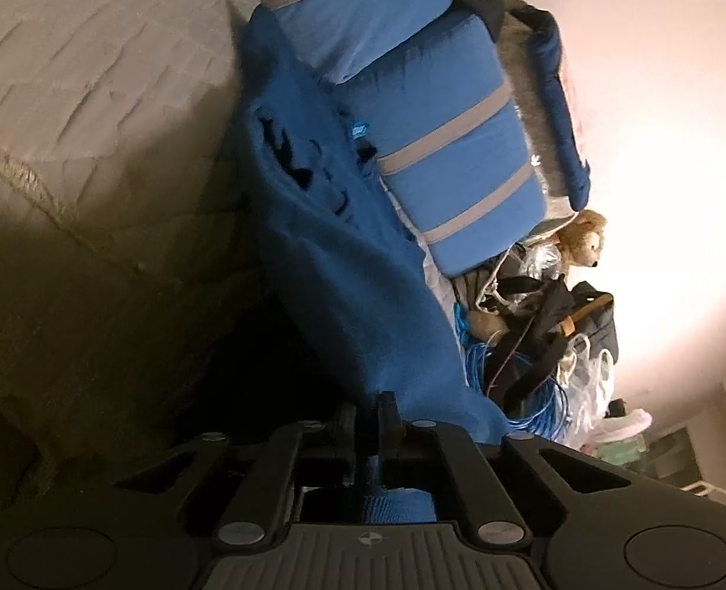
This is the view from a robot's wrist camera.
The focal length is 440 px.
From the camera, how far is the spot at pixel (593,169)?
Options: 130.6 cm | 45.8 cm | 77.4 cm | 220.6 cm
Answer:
130.6 cm
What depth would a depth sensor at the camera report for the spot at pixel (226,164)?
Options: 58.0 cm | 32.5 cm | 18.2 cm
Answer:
32.5 cm
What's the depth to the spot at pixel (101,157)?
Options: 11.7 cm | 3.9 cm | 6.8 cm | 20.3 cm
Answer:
20.3 cm
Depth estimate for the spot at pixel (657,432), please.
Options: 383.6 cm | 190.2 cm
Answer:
383.6 cm
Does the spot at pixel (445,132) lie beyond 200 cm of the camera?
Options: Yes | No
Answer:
No
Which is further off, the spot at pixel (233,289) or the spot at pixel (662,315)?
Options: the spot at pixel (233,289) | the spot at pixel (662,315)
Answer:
the spot at pixel (662,315)
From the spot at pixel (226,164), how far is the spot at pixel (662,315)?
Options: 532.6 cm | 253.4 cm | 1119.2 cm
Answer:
253.4 cm
